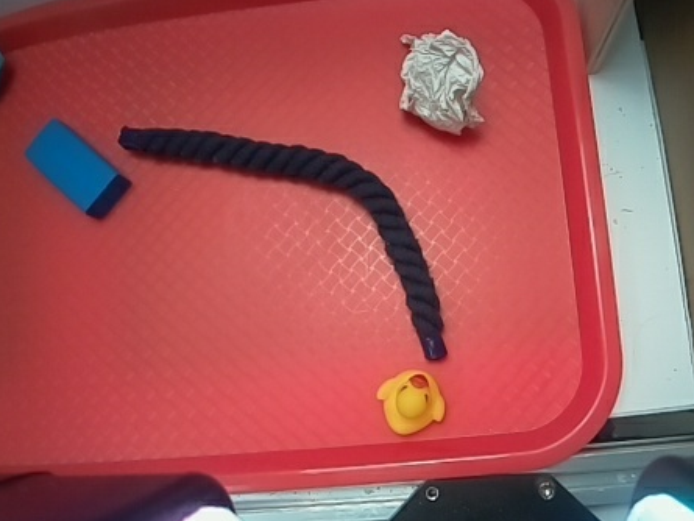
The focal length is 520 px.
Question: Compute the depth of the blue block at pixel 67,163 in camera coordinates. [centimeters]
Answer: The blue block at pixel 67,163 has a depth from the camera of 30.1 centimeters.

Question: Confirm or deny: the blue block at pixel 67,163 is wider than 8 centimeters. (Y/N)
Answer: N.

